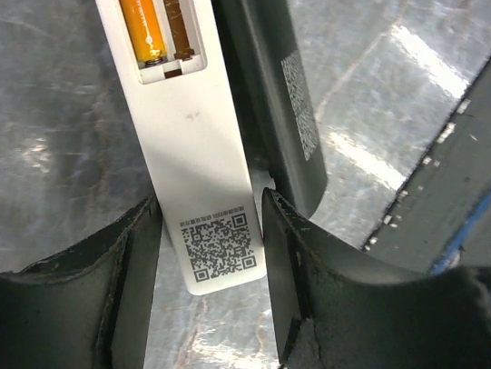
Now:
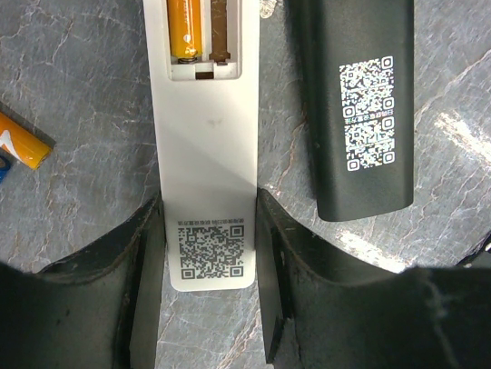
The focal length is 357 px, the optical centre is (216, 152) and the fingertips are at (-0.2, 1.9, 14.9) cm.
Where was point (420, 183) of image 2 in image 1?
[329, 169]
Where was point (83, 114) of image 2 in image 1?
out of view
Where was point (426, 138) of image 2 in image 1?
[329, 129]
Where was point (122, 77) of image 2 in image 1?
[39, 84]
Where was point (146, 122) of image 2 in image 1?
[68, 130]
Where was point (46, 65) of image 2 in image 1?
out of view
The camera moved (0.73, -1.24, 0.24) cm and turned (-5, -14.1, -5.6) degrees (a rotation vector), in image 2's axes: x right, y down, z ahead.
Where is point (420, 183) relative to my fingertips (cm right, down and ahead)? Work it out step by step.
Match in image 1: (329, 169)
Lens distortion: small
Without the rotation = (329, 169) rotated by (5, 14.1, 5.6) degrees = (435, 155)
Disparity in y = 155 - 183 = -28 px
Pixels from centre = 155 - 152 = 3 px
Depth = (focal length * move down - pixels from centre * move ahead) / disparity = (357 * (-1.24) - 3 * 0.24) / (-28) = (-442.68 - 0.72) / (-28) = -443.4 / (-28) = 15.8 cm
Right of the camera = (x - centre x) * depth / focal length = (420 - 216) * 15.8 / 357 = 9.0 cm
Down from the camera = (y - centre y) * depth / focal length = (183 - 152) * 15.8 / 357 = 1.4 cm
From the fingertips = (right, down, depth) - fingertips = (9.0, 1.4, 15.8) - (-0.2, 1.9, 14.9) = (9.2, -0.5, 0.9) cm
Would closing now pinch that exact spot? no
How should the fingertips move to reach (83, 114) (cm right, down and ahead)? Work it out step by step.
Match in image 1: out of view, so can't triangulate
Depth ≈ 13.7 cm
Right of the camera = (x - centre x) * depth / focal length = (83 - 216) * 13.7 / 357 = -5.1 cm
Down from the camera = (y - centre y) * depth / focal length = (114 - 152) * 13.7 / 357 = -1.5 cm
From the fingertips = (right, down, depth) - fingertips = (-5.1, -1.5, 13.7) - (-0.2, 1.9, 14.9) = (-4.9, -3.4, -1.2) cm
Would closing now pinch that exact spot? no
